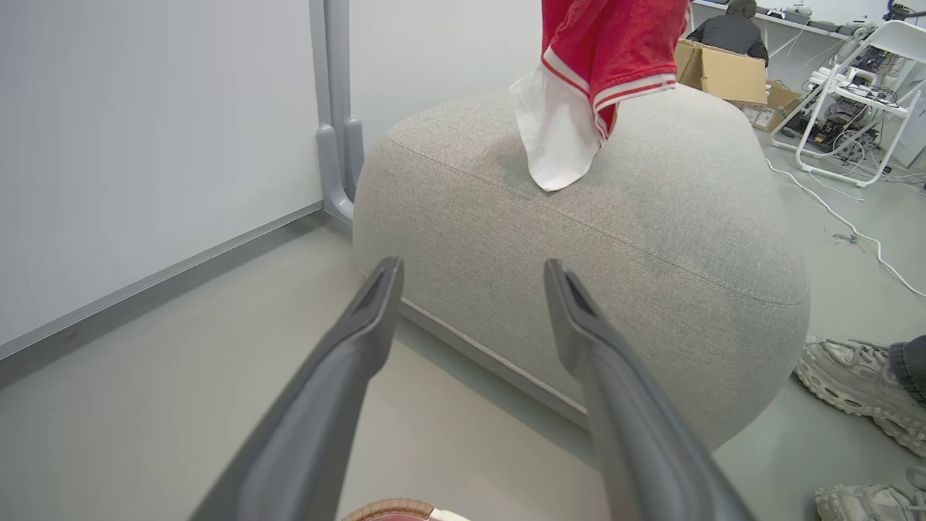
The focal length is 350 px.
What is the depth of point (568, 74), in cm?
34.0
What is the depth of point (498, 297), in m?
0.409
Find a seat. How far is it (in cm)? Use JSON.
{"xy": [615, 239], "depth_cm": 34.9}
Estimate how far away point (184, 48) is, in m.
0.428
